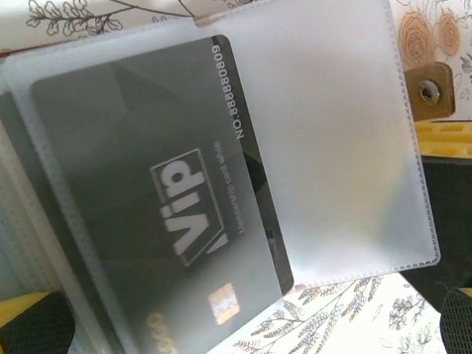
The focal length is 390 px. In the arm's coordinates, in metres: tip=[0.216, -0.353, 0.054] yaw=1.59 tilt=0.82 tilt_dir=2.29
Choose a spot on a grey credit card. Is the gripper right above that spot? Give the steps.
Grey credit card: pixel (149, 130)
Spot straight below the gripper: (209, 292)
Gap right in the image: about -0.019 m
Gap up in the image: about 0.044 m
Image right, in the arm's axes = (cos(yaw), sin(yaw)) = (cos(1.59), sin(1.59)) = (-0.019, 1.000)
Image up, in the arm's axes = (-sin(yaw), cos(yaw)) = (-1.000, -0.019)
Move = gap right * image right + gap up * image up = -0.019 * (-0.019, 1.000) + 0.044 * (-1.000, -0.019) = (-0.044, -0.020) m
New position = tip + move = (0.216, -0.353) + (-0.044, -0.020) = (0.172, -0.373) m
Length of the move = sqrt((-0.044)^2 + (-0.020)^2) = 0.048 m
Lined up (within 0.02 m)? 0.048 >= 0.02, so no
